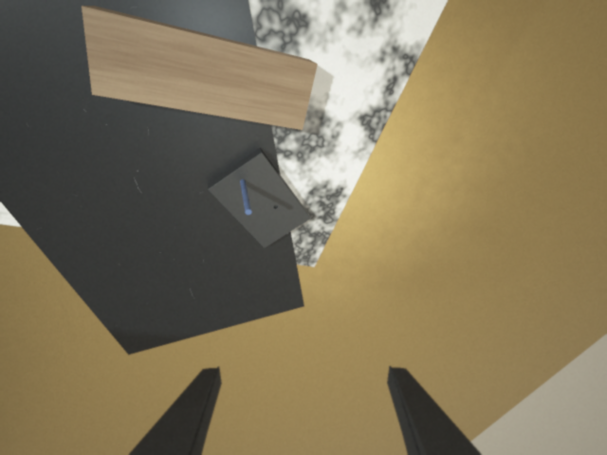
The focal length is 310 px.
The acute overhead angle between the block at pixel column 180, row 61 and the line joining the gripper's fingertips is 14°.
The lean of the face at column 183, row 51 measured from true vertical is 90°.
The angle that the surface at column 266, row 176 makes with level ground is 0°.
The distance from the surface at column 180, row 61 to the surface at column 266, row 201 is 6 inches.
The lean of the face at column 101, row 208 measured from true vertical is 90°.
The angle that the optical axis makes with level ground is 52°.
